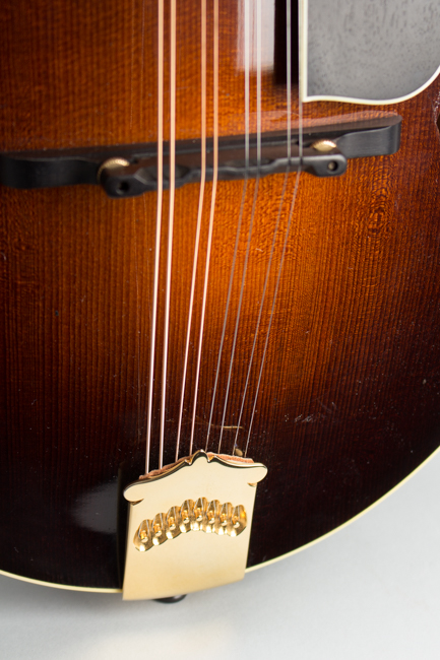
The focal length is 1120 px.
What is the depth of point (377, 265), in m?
0.36
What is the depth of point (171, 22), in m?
0.30
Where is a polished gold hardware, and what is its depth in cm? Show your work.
Pixel: (187, 520)
Edges: (131, 599), (243, 459)
Span in pixels = sqrt((243 - 131)^2 + (599 - 459)^2) = 179 px
True span: about 5.8 cm
Distance from the camera = focal length * true span / span in pixels = 1120 * 5.8 / 179 = 36.3 cm
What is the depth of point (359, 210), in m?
0.34
